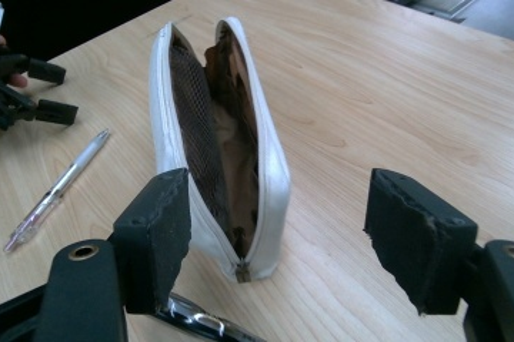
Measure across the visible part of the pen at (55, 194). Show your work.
Actual span ≈ 14.3 cm
Opposite edges: (8, 251), (109, 132)
Apparent span = sqrt((109 - 8)^2 + (251 - 132)^2) = 156 px
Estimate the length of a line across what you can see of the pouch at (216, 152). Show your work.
Actual span ≈ 21.6 cm
Opposite edges: (176, 28), (258, 278)
Apparent span = sqrt((258 - 176)^2 + (278 - 28)^2) = 263 px
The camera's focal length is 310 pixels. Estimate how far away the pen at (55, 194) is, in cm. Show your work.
Depth = focal length * actual span / apparent span = 310 * 14.3 / 156 = 28.4 cm
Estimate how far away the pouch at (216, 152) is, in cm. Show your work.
Depth = focal length * actual span / apparent span = 310 * 21.6 / 263 = 25.5 cm
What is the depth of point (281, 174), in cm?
16.3
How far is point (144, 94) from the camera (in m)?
0.38
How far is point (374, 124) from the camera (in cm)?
30.3
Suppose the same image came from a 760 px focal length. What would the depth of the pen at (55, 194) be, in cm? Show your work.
Depth = focal length * actual span / apparent span = 760 * 14.3 / 156 = 69.7 cm
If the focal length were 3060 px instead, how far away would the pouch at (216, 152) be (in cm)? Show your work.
Depth = focal length * actual span / apparent span = 3060 * 21.6 / 263 = 251.3 cm
